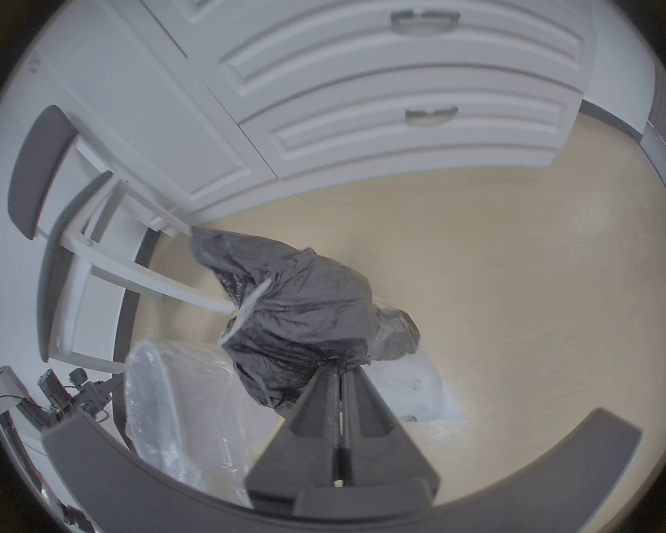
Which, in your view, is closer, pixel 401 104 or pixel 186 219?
pixel 401 104

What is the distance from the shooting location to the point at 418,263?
0.35 metres

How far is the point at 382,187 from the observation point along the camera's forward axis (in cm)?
45.6

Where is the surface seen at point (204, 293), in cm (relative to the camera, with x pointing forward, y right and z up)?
(38.1, -29.9, -6.2)

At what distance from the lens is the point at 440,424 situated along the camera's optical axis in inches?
8.94

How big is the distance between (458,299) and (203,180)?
0.73m

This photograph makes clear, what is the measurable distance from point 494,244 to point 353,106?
0.40 metres

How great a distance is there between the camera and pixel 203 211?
0.62 metres

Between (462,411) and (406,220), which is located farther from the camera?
(406,220)

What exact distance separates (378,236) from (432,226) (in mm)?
121

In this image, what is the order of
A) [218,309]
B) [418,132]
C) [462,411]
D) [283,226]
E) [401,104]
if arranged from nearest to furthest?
1. [462,411]
2. [401,104]
3. [418,132]
4. [218,309]
5. [283,226]

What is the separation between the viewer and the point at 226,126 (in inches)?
12.87

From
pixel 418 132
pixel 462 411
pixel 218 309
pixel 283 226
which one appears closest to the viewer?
pixel 462 411

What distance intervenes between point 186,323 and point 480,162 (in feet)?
3.30

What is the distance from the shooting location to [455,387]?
0.25 meters

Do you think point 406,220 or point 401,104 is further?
point 406,220

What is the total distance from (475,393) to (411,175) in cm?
50.4

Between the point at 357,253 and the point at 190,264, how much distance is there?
66.1 centimetres

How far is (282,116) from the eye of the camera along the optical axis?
320 millimetres

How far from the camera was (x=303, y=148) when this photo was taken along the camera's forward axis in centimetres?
39.6

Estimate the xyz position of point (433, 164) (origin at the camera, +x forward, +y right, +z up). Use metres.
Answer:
(0.413, 0.260, 0.265)

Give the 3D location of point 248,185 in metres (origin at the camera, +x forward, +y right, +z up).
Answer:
(0.509, -0.253, 0.242)

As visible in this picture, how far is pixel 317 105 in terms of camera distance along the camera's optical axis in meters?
0.30
